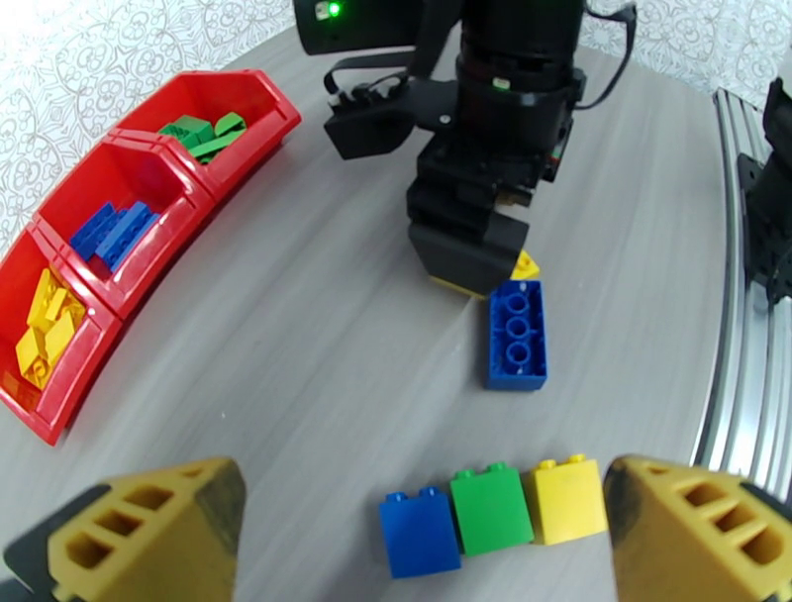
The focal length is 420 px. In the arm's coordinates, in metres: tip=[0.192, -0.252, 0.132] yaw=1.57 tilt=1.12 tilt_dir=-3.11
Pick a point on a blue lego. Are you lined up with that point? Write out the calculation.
Blue lego: pixel (422, 544)
Where the gripper would land if lowered straight down: (431, 520)
Error right in the picture ≈ -0.005 m
Error up in the picture ≈ -0.011 m
Picture right, in the arm's axes = (cos(yaw), sin(yaw)) = (cos(1.57), sin(1.57)) = (0.001, 1.000)
Picture up, in the arm's axes = (-sin(yaw), cos(yaw)) = (-1.000, 0.001)
Move = error right * picture right + error up * picture up = -0.005 * (0.001, 1.000) + (-0.011) * (-1.000, 0.001) = (0.011, -0.005) m
New position = tip + move = (0.192, -0.252) + (0.011, -0.005) = (0.203, -0.257) m
Distance to move = sqrt(0.011^2 + (-0.005)^2) = 0.012 m
Lined up (within 0.02 m)? 0.012 < 0.02, so yes
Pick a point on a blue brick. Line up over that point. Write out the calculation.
Blue brick: pixel (518, 348)
Where the gripper would land if lowered straight down: (431, 520)
Error right in the picture ≈ 0.049 m
Error up in the picture ≈ 0.093 m
Picture right, in the arm's axes = (cos(yaw), sin(yaw)) = (cos(1.57), sin(1.57)) = (0.001, 1.000)
Picture up, in the arm's axes = (-sin(yaw), cos(yaw)) = (-1.000, 0.001)
Move = error right * picture right + error up * picture up = 0.049 * (0.001, 1.000) + 0.093 * (-1.000, 0.001) = (-0.093, 0.049) m
New position = tip + move = (0.192, -0.252) + (-0.093, 0.049) = (0.099, -0.203) m
Distance to move = sqrt((-0.093)^2 + 0.049^2) = 0.105 m
Already lined up (within 0.02 m)? 0.105 >= 0.02, so no
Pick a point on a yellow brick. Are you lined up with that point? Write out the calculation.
Yellow brick: pixel (564, 498)
Where the gripper would land if lowered straight down: (431, 520)
Error right in the picture ≈ 0.062 m
Error up in the picture ≈ 0.005 m
Picture right, in the arm's axes = (cos(yaw), sin(yaw)) = (cos(1.57), sin(1.57)) = (0.001, 1.000)
Picture up, in the arm's axes = (-sin(yaw), cos(yaw)) = (-1.000, 0.001)
Move = error right * picture right + error up * picture up = 0.062 * (0.001, 1.000) + 0.005 * (-1.000, 0.001) = (-0.005, 0.062) m
New position = tip + move = (0.192, -0.252) + (-0.005, 0.062) = (0.187, -0.190) m
Distance to move = sqrt((-0.005)^2 + 0.062^2) = 0.062 m
Lined up (within 0.02 m)? 0.062 >= 0.02, so no
